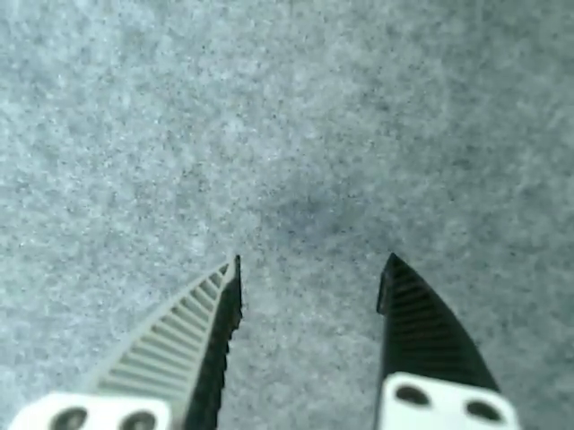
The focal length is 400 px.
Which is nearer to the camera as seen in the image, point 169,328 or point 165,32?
point 169,328

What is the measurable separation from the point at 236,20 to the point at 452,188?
0.300 feet

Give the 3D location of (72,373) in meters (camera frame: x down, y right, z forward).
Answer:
(0.061, -0.082, 0.158)

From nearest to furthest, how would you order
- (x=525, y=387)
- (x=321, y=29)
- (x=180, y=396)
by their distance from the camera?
(x=180, y=396) → (x=321, y=29) → (x=525, y=387)

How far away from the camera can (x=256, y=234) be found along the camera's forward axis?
145 millimetres

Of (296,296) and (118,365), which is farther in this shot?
(296,296)

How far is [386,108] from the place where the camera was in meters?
0.135

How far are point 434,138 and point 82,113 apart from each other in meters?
0.120

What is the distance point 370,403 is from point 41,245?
0.137 meters

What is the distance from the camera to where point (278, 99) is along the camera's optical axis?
0.136 meters

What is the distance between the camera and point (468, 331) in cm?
14.9

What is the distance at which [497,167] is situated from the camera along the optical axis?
138 mm

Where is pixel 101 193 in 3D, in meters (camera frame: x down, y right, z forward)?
(-0.008, -0.065, 0.144)

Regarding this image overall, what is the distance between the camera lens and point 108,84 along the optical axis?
137mm

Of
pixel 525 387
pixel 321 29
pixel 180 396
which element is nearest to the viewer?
pixel 180 396

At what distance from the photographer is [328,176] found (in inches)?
5.51

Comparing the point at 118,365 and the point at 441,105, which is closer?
the point at 118,365

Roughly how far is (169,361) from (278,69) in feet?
0.313

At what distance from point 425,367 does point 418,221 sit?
0.068 meters

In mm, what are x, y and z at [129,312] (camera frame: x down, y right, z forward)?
(36, -58, 153)

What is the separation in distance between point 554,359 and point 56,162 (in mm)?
194

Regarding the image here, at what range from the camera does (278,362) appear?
0.507ft

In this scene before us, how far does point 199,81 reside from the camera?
0.135 metres
